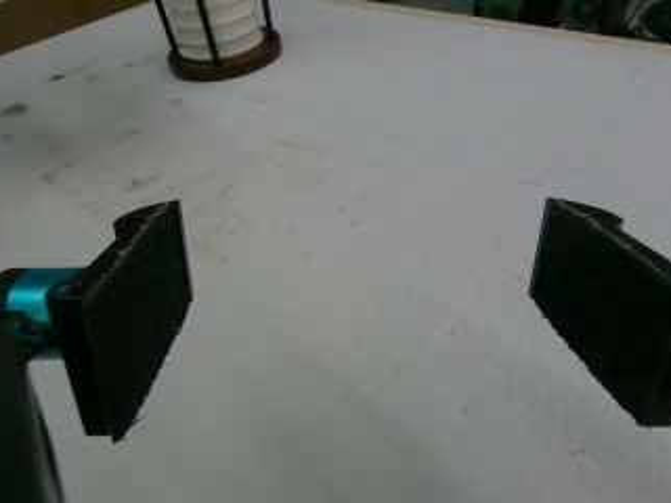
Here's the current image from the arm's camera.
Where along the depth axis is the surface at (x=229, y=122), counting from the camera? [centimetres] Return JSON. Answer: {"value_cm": 33.5}
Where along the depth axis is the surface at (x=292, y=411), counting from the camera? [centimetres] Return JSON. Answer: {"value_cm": 16.7}
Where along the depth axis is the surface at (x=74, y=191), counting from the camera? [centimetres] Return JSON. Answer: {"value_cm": 29.0}
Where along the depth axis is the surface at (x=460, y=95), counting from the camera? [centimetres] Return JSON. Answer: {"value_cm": 32.6}
